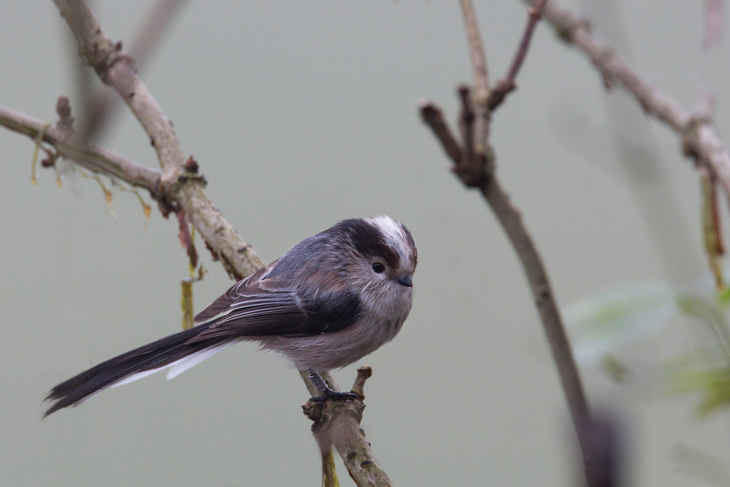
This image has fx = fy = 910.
The long-tailed tit lies at roughly 29 centimeters from the camera.
Relative to the camera, the spot at <354, 255> sits at a depth of 30 centimeters.
The scene depth at the spot at <330, 240> is 30 centimeters.
The camera sees the spot at <390, 315> at a depth of 30 centimeters.
